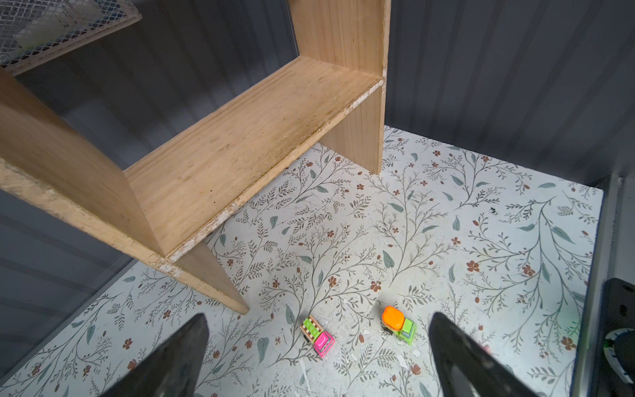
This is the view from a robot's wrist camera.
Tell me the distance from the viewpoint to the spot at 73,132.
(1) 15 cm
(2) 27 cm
2
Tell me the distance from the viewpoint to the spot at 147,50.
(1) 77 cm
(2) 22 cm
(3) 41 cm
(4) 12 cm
3
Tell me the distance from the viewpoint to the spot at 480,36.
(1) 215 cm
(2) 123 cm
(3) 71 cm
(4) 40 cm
4
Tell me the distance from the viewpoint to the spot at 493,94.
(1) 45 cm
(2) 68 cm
1
